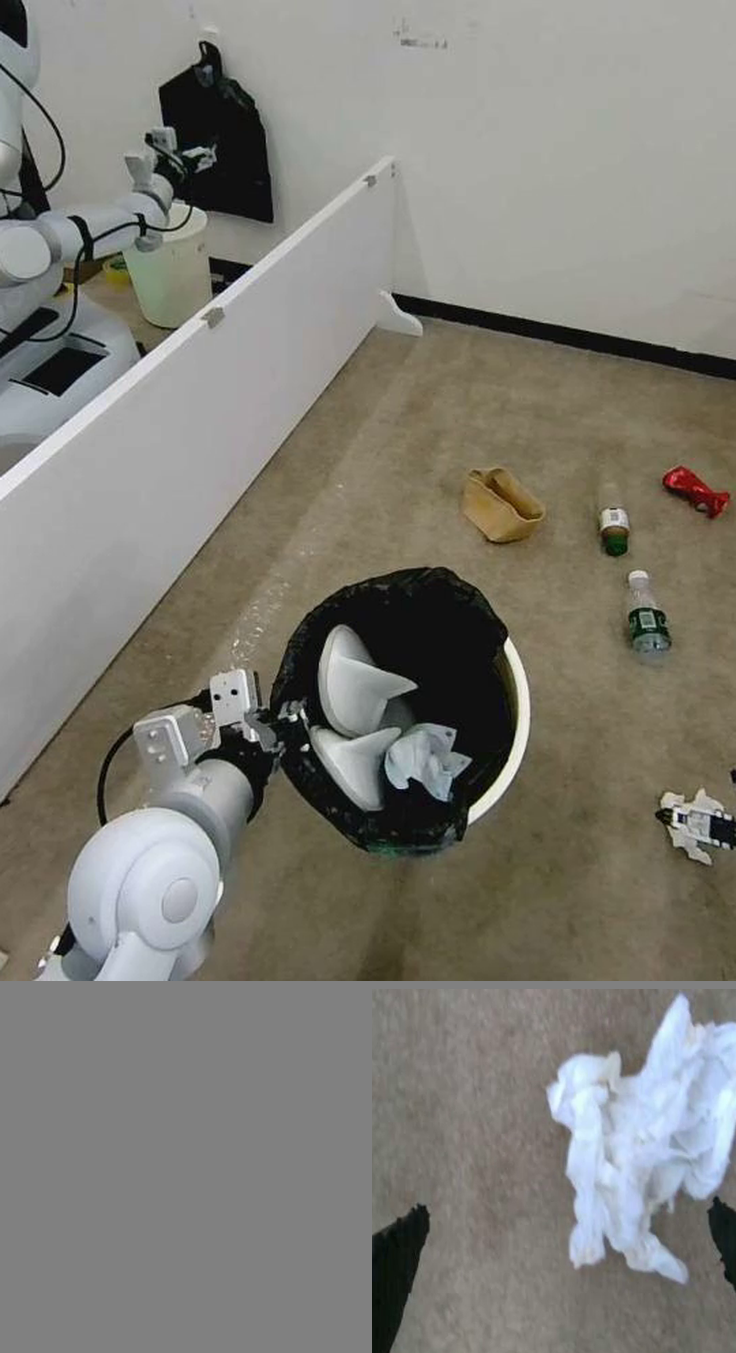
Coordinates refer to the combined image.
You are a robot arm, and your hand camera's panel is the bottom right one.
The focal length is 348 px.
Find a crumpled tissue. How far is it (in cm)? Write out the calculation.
Pixel: (649, 1140)
Endpoints: (548, 1105), (728, 1162)
Span in pixels = √((728 - 548)² + (1162 - 1105)²) = 189 px
Physical span ≈ 8.2 cm
Depth = focal length · physical span / span in pixels = 348 · 8.2 / 189 = 15.1 cm
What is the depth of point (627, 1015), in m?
0.17
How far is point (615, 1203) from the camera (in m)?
0.15
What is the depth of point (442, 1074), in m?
0.20
